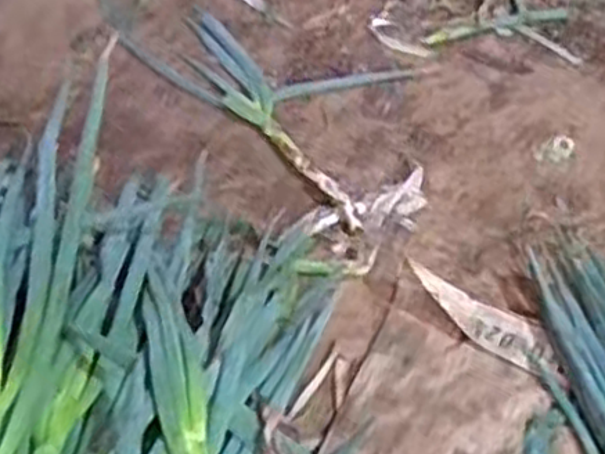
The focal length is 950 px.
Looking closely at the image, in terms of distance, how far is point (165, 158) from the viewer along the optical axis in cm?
147.6

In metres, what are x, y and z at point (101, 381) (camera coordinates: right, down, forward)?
(-0.196, 0.151, 0.935)

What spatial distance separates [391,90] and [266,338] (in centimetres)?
71.0

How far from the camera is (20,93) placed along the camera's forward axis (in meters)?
1.676

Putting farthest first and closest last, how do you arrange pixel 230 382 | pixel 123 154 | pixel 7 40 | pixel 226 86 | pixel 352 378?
pixel 7 40 > pixel 226 86 > pixel 123 154 > pixel 352 378 > pixel 230 382

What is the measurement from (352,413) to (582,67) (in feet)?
2.978

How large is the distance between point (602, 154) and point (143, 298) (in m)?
0.807

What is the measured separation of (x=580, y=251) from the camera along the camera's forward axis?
1260mm

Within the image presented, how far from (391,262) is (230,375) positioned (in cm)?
33.6

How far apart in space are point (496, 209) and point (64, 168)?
2.053 ft

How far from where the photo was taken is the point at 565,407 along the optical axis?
3.482 feet

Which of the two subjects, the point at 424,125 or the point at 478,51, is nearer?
the point at 424,125

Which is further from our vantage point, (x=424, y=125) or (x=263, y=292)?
(x=424, y=125)

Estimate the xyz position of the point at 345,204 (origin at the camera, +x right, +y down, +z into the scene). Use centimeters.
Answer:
(6.0, -3.2, 133.4)

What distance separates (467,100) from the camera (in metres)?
1.613

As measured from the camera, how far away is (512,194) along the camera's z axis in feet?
4.594

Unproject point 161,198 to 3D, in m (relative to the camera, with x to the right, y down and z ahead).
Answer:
(-0.176, -0.035, 1.194)

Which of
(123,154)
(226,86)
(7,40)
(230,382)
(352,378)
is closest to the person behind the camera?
(230,382)

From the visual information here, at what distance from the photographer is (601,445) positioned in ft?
3.288

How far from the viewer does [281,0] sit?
76.02 inches

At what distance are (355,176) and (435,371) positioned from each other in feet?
1.315

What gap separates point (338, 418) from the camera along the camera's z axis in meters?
1.056

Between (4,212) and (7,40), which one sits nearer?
(4,212)
